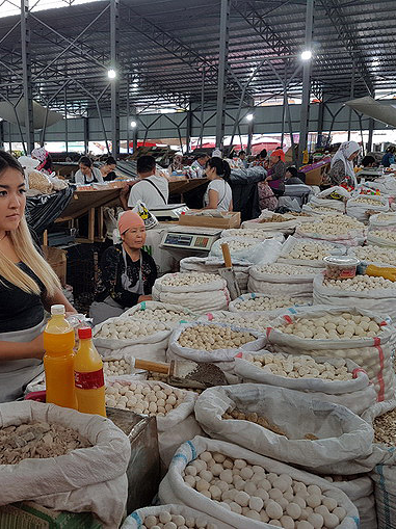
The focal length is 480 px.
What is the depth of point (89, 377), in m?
1.158
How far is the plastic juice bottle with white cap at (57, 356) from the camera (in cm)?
120.2
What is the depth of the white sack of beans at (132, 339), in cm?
216.6
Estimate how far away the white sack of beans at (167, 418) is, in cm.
162.0
